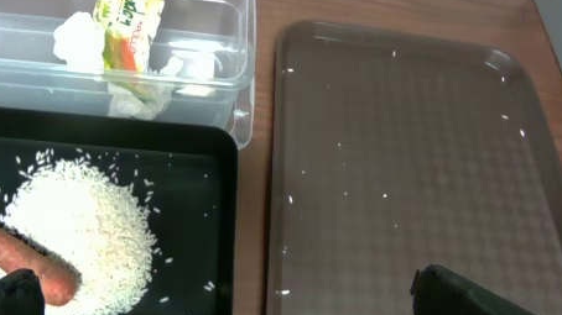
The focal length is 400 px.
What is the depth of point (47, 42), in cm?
43.2
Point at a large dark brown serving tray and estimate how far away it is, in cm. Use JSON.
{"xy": [419, 183], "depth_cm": 40.0}
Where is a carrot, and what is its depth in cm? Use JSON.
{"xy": [1, 246], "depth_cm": 31.0}
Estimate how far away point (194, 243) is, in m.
0.349
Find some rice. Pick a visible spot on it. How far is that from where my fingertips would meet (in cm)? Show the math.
Where the fingertips would meet: at (221, 288), depth ≈ 9.5 cm
Rice: at (100, 239), depth ≈ 34.1 cm
Ahead = object depth - fingertip depth = 34.1 - 9.5 = 24.6 cm
Right of the fingertips ≈ -10.5 cm
Down from the fingertips ≈ 4.5 cm
Total distance = √(ahead² + right² + down²) = √(24.6² + (-10.5)² + 4.5²) = 27.1 cm
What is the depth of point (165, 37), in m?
0.436
